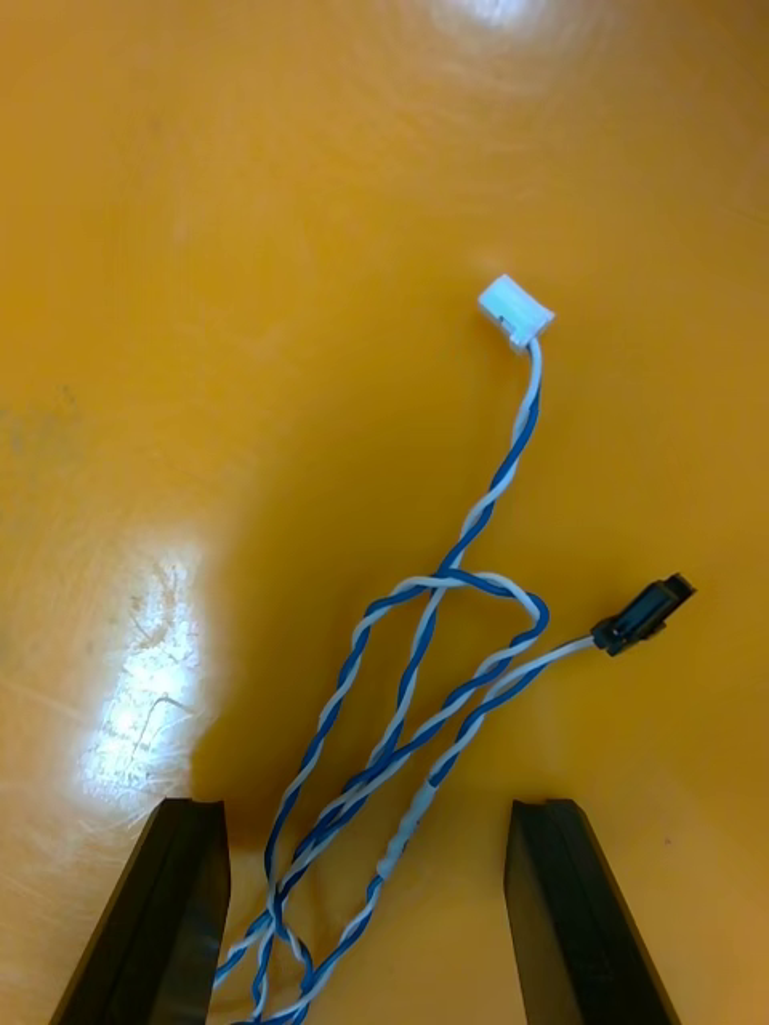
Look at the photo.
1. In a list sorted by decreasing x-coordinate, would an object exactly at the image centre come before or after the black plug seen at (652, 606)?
After.
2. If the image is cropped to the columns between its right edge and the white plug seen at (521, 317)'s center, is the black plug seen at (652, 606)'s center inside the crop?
Yes.
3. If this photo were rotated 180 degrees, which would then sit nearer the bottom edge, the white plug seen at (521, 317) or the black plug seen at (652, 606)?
The white plug.
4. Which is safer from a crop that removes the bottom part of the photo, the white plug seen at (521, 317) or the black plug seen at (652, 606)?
The white plug.
